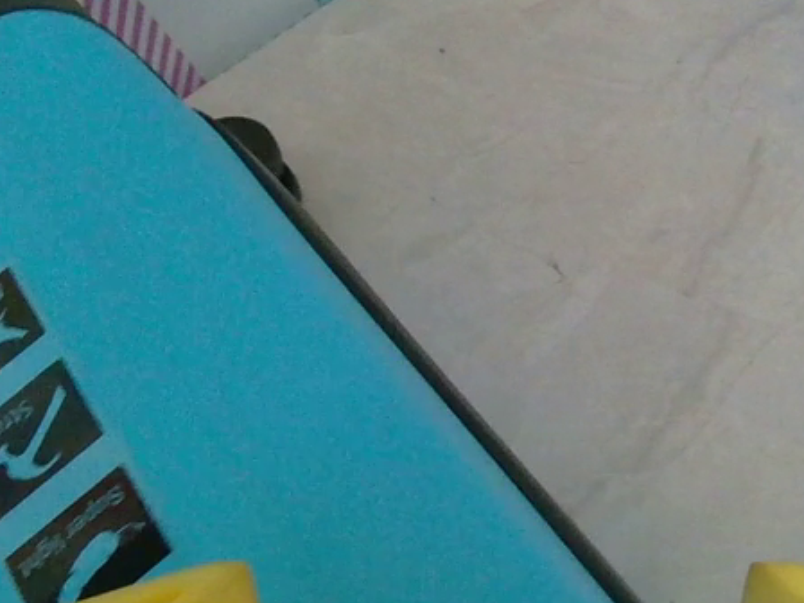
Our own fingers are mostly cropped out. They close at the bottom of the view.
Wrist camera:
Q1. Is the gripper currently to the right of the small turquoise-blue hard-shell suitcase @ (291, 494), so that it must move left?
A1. Yes

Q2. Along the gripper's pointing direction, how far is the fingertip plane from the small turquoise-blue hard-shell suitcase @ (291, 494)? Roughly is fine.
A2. That'd be 0.03 metres.

